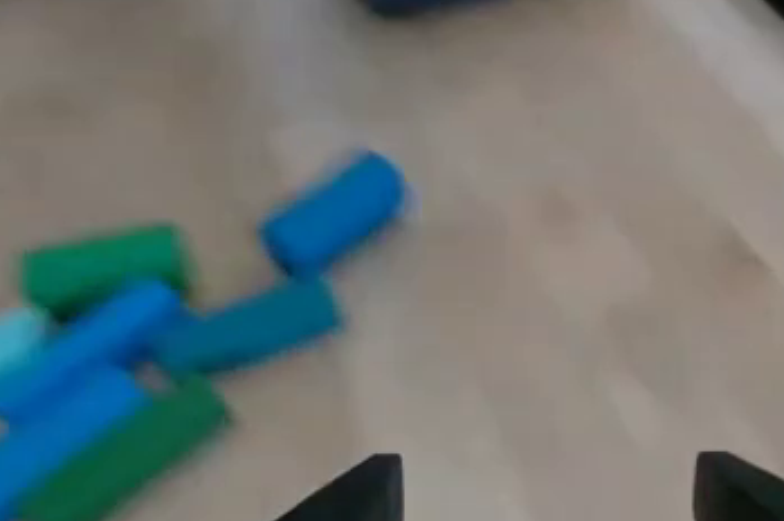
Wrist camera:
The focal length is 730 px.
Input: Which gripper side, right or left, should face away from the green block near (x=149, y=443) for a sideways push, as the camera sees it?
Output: right
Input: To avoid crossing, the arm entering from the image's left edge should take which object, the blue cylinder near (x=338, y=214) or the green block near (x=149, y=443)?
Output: the green block
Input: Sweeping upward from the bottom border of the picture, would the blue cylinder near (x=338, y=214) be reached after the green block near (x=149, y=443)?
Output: yes
